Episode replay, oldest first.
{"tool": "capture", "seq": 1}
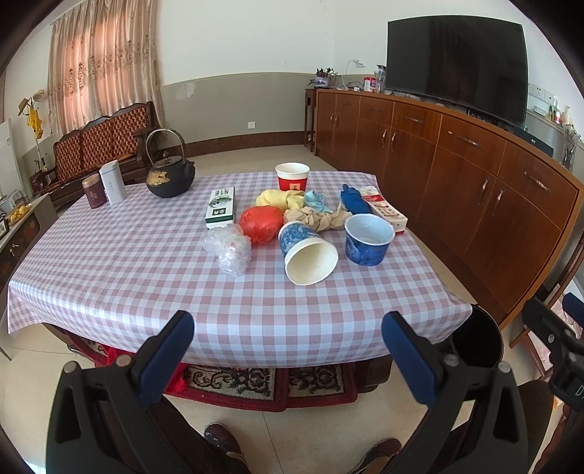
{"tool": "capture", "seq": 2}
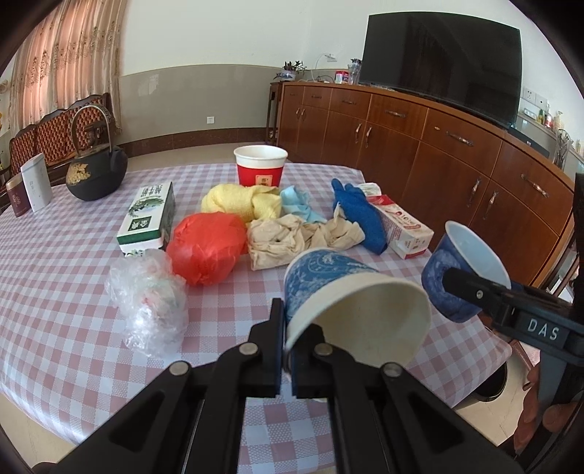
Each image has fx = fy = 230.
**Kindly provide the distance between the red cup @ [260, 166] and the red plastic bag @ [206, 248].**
Around 5.7 inches

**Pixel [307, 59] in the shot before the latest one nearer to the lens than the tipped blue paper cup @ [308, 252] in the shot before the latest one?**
No

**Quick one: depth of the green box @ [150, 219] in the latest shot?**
Around 8.4 inches

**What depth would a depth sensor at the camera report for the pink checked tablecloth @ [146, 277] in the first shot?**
Around 12.5 inches

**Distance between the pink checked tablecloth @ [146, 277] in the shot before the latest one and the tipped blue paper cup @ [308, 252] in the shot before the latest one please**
Around 10.5 inches

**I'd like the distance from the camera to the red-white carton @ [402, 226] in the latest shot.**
Around 10.0 inches

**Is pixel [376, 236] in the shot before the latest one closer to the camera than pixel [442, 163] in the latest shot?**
Yes

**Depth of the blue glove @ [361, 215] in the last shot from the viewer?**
Around 10.4 inches

